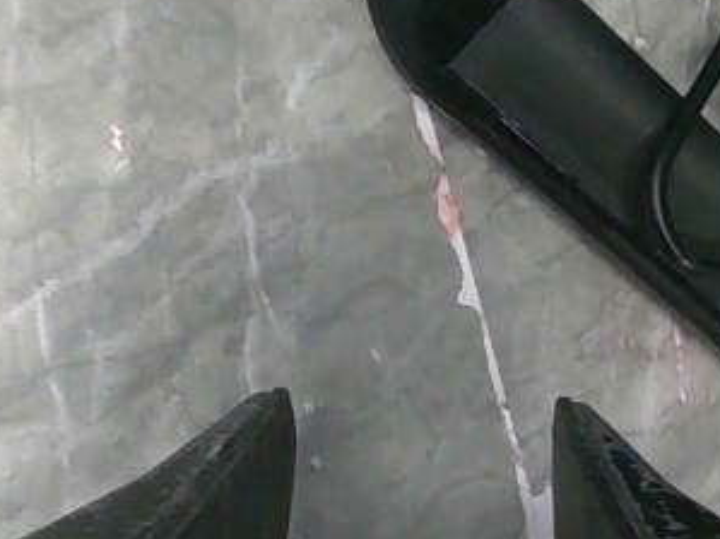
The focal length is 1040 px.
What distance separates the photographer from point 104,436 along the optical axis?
16.1 cm

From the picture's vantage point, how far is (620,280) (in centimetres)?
18.2

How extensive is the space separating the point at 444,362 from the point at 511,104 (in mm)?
44

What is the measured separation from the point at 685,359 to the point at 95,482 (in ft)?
0.339

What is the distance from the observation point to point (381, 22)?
0.160 meters

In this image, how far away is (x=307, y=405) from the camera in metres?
0.168

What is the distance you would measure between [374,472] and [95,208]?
0.061 m

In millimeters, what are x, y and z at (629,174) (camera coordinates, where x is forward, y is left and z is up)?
(162, -43, 15)

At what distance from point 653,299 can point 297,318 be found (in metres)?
0.065

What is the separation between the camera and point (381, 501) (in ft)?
0.561

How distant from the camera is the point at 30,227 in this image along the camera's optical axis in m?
0.159

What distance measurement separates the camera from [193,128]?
0.165m

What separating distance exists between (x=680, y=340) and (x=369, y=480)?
6.2cm

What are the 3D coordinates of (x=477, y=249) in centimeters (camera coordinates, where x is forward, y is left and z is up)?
(17.6, -2.0, 0.3)

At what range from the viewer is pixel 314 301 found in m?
0.169

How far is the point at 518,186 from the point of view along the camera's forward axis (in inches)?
6.99

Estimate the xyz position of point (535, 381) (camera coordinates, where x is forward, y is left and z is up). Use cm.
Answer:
(17.8, -3.1, -1.9)

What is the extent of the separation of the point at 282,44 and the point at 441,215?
3.8 centimetres
